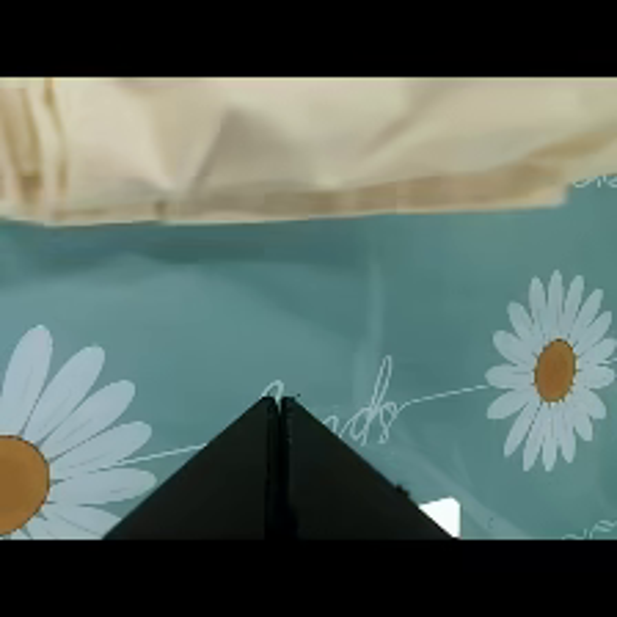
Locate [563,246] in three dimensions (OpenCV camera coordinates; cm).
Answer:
(16.0, -4.2, 38.5)

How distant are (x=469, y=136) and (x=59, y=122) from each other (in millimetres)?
199

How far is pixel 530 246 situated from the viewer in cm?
37.0

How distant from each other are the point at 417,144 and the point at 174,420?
0.171m

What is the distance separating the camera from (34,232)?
0.234 m

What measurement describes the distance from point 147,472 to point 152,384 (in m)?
0.036

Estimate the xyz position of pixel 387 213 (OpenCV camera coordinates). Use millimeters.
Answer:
(47, -50, 315)

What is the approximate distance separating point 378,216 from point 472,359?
3.95 inches

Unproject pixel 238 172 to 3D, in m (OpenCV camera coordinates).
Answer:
(-0.020, -0.060, 0.270)

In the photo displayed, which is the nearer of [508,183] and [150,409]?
[150,409]

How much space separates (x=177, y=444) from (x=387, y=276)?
0.127 meters

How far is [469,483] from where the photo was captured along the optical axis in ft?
1.203

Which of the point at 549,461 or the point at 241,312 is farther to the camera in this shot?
the point at 549,461

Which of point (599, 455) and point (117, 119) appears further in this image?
point (599, 455)

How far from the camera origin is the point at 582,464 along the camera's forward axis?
419 mm

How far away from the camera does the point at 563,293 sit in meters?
0.390

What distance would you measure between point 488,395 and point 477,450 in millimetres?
31

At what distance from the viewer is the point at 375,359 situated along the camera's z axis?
0.322m

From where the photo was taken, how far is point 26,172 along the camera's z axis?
0.750 feet

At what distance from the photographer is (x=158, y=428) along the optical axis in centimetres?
26.7

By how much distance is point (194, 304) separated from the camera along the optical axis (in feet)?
0.882
